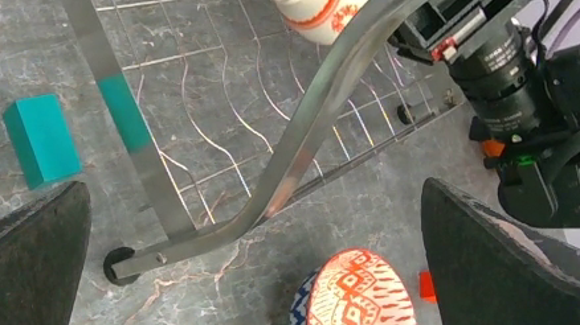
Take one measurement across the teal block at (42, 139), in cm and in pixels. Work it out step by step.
Physical size ≈ 3.2 cm
Edges: (15, 149), (67, 130)
Size in pixels = √((67 - 15)² + (149 - 130)²) = 55 px
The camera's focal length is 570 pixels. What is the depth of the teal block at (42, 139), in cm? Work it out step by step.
Distance from the camera = focal length × physical size / size in pixels = 570 × 3.2 / 55 = 33.2 cm
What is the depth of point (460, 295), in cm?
11.8
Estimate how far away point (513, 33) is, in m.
0.41
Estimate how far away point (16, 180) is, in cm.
33.4
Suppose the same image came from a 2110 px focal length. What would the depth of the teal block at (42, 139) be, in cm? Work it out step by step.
Distance from the camera = focal length × physical size / size in pixels = 2110 × 3.2 / 55 = 122.8 cm
